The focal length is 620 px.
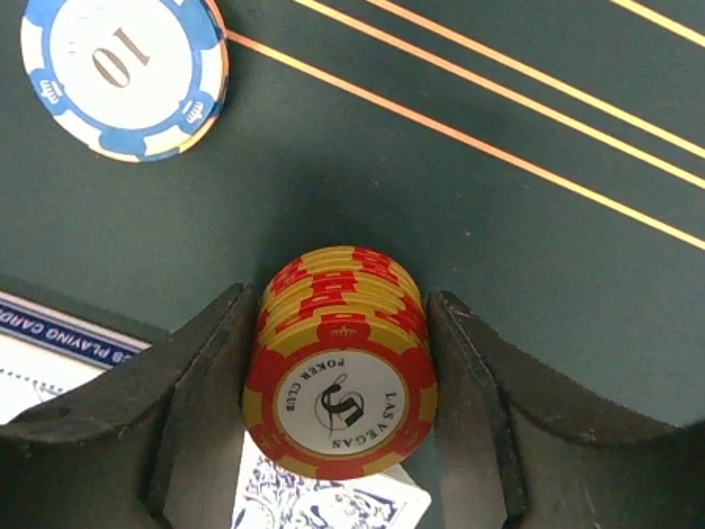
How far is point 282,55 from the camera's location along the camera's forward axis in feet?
0.433

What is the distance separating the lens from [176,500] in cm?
8.0

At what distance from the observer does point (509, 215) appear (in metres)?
0.147

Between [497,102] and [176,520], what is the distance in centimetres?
10.3

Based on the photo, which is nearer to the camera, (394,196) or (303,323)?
(303,323)

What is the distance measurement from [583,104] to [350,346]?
74mm

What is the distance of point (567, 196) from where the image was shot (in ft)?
0.472

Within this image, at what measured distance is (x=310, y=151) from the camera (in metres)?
0.142

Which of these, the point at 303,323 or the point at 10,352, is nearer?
the point at 303,323

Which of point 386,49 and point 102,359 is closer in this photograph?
point 386,49

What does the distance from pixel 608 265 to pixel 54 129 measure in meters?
0.138

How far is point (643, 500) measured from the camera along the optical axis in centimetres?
4.9

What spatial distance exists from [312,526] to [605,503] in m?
0.135

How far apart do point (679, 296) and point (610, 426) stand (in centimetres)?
10.3

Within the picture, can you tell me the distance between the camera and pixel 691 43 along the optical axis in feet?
0.415

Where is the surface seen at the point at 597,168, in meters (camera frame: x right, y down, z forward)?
(0.057, -0.022, 0.140)

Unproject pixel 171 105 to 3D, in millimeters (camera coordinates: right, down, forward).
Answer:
(-36, -32, 122)

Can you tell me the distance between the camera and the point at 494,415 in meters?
0.082

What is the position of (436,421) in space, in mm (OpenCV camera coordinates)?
(17, 33, 131)

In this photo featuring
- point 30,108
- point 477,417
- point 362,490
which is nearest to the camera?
point 477,417

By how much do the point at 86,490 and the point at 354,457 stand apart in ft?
0.264

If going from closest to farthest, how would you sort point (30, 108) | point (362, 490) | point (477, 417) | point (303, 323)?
point (477, 417), point (303, 323), point (30, 108), point (362, 490)

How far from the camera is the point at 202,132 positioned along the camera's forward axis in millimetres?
127
